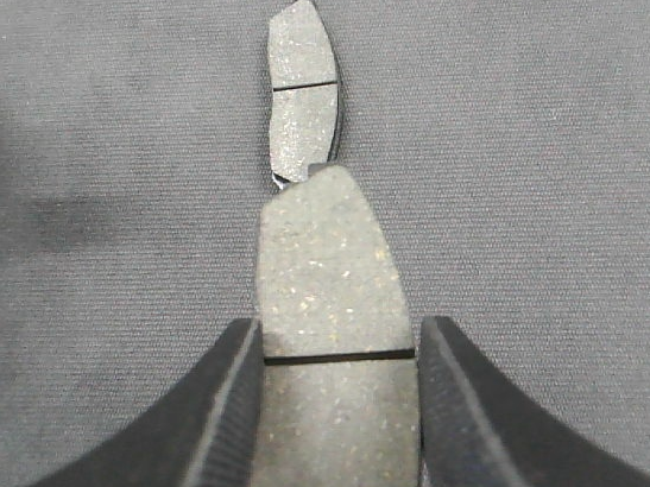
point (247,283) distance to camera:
29 centimetres.
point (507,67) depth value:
29 centimetres.
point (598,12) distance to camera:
29 centimetres.
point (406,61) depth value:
30 centimetres.
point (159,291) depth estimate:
29 centimetres.
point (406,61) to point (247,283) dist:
14 centimetres.
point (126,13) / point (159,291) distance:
16 centimetres.
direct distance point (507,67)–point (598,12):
6 centimetres.
